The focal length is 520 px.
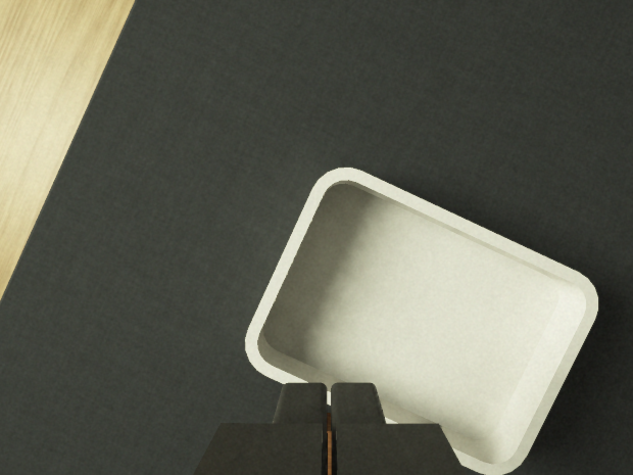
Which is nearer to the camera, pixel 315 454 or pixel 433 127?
pixel 315 454

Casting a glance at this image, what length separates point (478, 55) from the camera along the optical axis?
9.17 inches

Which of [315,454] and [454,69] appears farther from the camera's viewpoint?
[454,69]

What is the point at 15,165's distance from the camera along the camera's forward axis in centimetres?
108.5

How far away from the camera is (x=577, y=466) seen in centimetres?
24.1

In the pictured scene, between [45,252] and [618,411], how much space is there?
0.27 metres

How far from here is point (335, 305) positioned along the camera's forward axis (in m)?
0.23

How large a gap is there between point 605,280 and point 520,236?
0.146 feet

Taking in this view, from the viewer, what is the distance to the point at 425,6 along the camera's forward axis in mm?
232

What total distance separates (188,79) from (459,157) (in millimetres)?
127

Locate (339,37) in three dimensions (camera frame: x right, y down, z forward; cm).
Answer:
(1.0, -8.9, 23.3)

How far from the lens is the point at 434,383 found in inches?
9.30

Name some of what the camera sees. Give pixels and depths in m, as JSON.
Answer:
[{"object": "tray", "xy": [423, 317], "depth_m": 0.235}]

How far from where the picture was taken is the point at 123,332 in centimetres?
24.0

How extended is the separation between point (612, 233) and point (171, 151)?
203 millimetres

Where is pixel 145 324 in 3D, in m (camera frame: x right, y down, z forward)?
(-0.079, 0.040, 0.239)

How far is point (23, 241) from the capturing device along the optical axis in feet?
3.58
